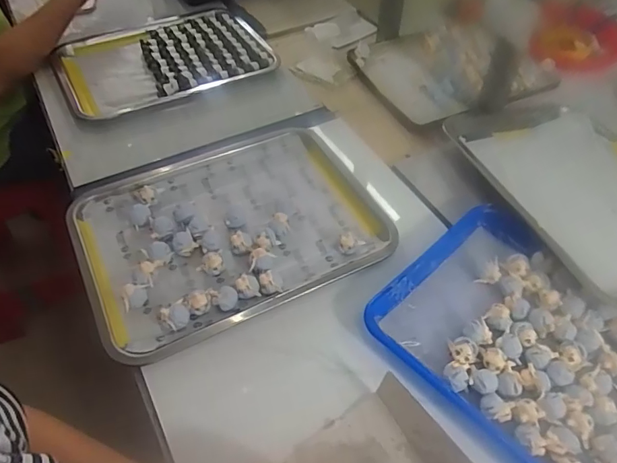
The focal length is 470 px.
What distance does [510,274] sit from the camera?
1.760ft

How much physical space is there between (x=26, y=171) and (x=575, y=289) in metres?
1.154

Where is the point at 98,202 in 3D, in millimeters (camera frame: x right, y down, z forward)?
(-274, -38, 610)

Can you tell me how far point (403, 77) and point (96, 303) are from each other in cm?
62.2

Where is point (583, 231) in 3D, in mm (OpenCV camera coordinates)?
(348, 1, 597)

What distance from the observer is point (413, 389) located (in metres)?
0.461

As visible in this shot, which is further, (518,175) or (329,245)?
(518,175)

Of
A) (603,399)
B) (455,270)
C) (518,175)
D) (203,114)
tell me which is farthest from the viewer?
(203,114)

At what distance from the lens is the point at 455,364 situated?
46.5cm

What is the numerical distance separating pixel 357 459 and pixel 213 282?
0.785ft

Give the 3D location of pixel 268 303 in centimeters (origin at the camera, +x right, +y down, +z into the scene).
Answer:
(-4.4, 8.0, 51.4)

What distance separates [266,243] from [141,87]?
0.423 m

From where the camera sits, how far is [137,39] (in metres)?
0.921

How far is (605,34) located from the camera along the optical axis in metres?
0.878

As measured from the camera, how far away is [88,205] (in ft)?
1.974

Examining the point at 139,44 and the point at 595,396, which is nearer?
the point at 595,396

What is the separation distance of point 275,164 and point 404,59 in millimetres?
359

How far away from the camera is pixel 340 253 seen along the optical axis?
58.3cm

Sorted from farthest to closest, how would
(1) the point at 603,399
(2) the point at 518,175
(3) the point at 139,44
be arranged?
(3) the point at 139,44 > (2) the point at 518,175 > (1) the point at 603,399

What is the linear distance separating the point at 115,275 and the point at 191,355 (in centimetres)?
13.3

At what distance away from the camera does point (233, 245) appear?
0.564 meters

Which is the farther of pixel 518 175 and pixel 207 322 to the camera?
pixel 518 175

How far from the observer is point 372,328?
499mm
